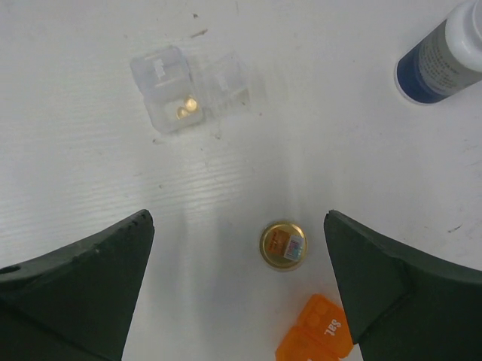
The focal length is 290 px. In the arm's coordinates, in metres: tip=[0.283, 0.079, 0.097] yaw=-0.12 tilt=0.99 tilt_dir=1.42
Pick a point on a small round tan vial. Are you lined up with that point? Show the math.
Small round tan vial: pixel (283, 244)
Going straight down, the gripper lands at: (236, 216)
Error right in the image ~ 0.035 m
Error up in the image ~ -0.020 m
Image right, in the arm's axes = (cos(yaw), sin(yaw)) = (cos(-0.12), sin(-0.12)) = (0.993, -0.120)
Image up, in the arm's axes = (-sin(yaw), cos(yaw)) = (0.120, 0.993)
Move = error right * image right + error up * image up = 0.035 * (0.993, -0.120) + (-0.020) * (0.120, 0.993) = (0.032, -0.024) m
New position = tip + move = (0.283, 0.079) + (0.032, -0.024) = (0.315, 0.055) m
Distance to move = sqrt(0.032**2 + (-0.024)**2) = 0.040 m
Lined up (within 0.02 m)? 0.040 >= 0.02, so no
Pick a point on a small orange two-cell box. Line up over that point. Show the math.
Small orange two-cell box: pixel (320, 338)
Going straight down, the gripper lands at: (236, 216)
Error right in the image ~ 0.058 m
Error up in the image ~ -0.084 m
Image right, in the arm's axes = (cos(yaw), sin(yaw)) = (cos(-0.12), sin(-0.12)) = (0.993, -0.120)
Image up, in the arm's axes = (-sin(yaw), cos(yaw)) = (0.120, 0.993)
Move = error right * image right + error up * image up = 0.058 * (0.993, -0.120) + (-0.084) * (0.120, 0.993) = (0.048, -0.090) m
New position = tip + move = (0.283, 0.079) + (0.048, -0.090) = (0.331, -0.011) m
Distance to move = sqrt(0.048**2 + (-0.090)**2) = 0.102 m
Lined up before the move (within 0.02 m)? 0.102 >= 0.02, so no
